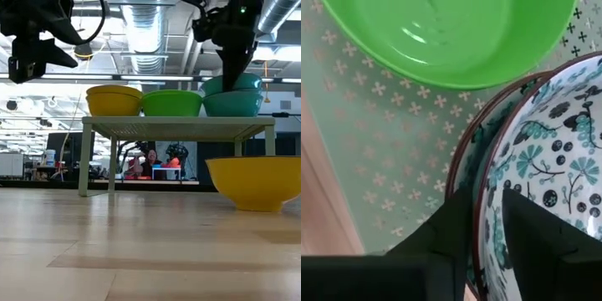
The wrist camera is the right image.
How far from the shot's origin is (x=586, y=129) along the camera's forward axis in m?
0.140

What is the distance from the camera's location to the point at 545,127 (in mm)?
132

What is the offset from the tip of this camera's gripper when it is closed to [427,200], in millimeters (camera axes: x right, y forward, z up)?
(-28, 56, -10)

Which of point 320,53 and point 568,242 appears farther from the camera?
point 320,53

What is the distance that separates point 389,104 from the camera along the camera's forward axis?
6.18 inches

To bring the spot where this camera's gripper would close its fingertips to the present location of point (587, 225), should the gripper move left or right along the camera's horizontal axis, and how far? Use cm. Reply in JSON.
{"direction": "right", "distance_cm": 6.1}

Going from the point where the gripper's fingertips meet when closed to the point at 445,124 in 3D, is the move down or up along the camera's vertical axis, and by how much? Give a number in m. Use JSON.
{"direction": "up", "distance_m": 0.035}

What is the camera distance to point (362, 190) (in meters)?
0.155

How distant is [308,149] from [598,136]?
25.3 cm

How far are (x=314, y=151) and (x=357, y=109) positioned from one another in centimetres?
14.7

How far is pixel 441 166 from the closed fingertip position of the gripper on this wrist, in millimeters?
62

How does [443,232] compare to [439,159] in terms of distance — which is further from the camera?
[439,159]

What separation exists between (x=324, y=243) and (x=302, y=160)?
0.086 m

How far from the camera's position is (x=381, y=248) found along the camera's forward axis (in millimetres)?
158

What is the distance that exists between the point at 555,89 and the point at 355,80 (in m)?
0.105

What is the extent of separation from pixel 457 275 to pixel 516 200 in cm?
3.5

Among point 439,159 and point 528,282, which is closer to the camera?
point 528,282

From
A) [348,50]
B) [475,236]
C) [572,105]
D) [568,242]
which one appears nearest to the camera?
[568,242]

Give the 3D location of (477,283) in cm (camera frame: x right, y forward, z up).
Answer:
(0.8, 8.9, -4.4)

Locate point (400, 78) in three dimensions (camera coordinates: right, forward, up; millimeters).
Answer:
(-29, 158, 41)

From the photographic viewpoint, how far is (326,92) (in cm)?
14.8

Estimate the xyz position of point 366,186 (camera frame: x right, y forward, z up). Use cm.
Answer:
(-4.8, 15.5, -2.1)

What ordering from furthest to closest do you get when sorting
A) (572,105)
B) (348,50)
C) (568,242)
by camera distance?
1. (348,50)
2. (572,105)
3. (568,242)

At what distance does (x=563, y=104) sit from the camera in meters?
0.126

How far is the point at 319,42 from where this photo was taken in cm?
14.6

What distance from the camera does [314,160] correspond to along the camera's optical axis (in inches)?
10.69
